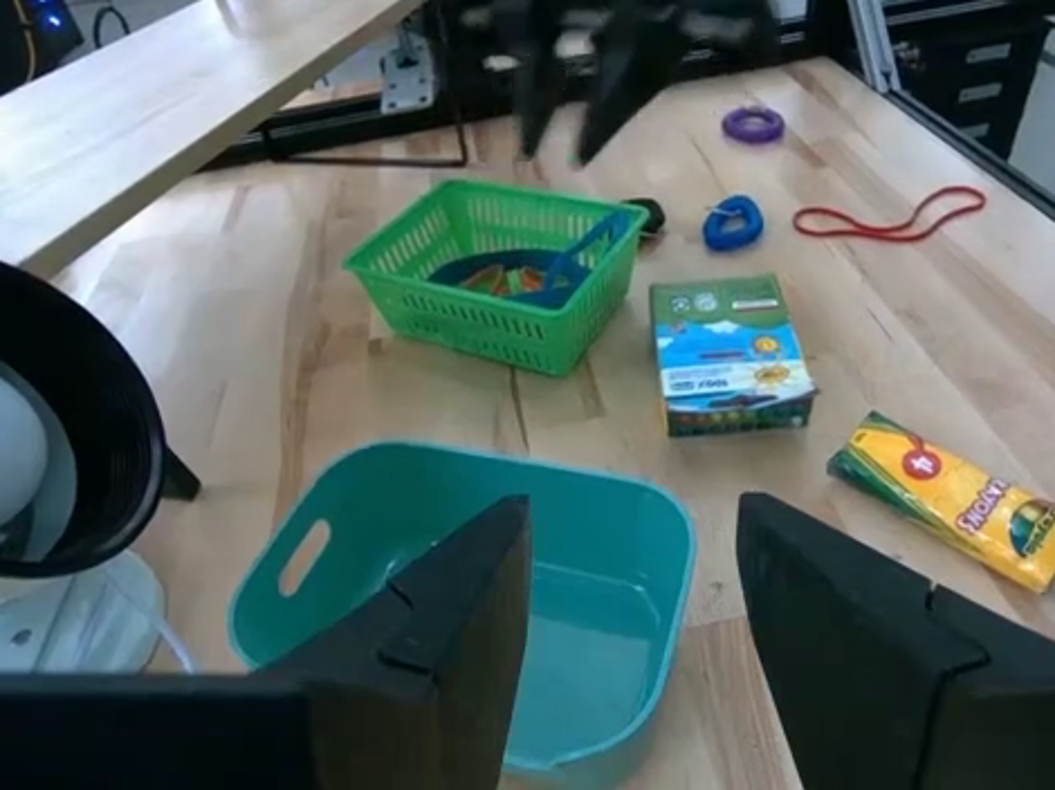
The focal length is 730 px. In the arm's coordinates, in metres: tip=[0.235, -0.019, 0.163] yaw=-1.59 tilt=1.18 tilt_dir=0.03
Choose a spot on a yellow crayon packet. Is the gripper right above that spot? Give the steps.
Yellow crayon packet: pixel (993, 519)
Going straight down, the gripper lands: below the image
Offset right in the image ≈ 0.139 m
Offset up in the image ≈ 0.111 m
Image right, in the arm's axes = (cos(yaw), sin(yaw)) = (cos(-1.59), sin(-1.59)) = (-0.019, -1.000)
Image up, in the arm's axes = (-sin(yaw), cos(yaw)) = (1.000, -0.019)
Move = offset right × image right + offset up × image up = 0.139 × (-0.019, -1.000) + 0.111 × (1.000, -0.019) = (0.108, -0.141) m
Goal = tip + move = (0.235, -0.019) + (0.108, -0.141) = (0.343, -0.160) m
Length of the move = √(0.108² + (-0.141)²) = 0.178 m
Lined up (within 0.02 m)? 0.178 ≥ 0.02, so no
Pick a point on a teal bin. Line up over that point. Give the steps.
Teal bin: pixel (398, 490)
Going straight down, the gripper lands: below the image
Offset right in the image ≈ -0.104 m
Offset up in the image ≈ 0.132 m
Image right, in the arm's axes = (cos(yaw), sin(yaw)) = (cos(-1.59), sin(-1.59)) = (-0.019, -1.000)
Image up, in the arm's axes = (-sin(yaw), cos(yaw)) = (1.000, -0.019)
Move = offset right × image right + offset up × image up = -0.104 × (-0.019, -1.000) + 0.132 × (1.000, -0.019) = (0.134, 0.101) m
Goal = tip + move = (0.235, -0.019) + (0.134, 0.101) = (0.369, 0.082) m
Length of the move = √(0.134² + 0.101²) = 0.168 m
Lined up before moving (within 0.02 m)? 0.168 ≥ 0.02, so no
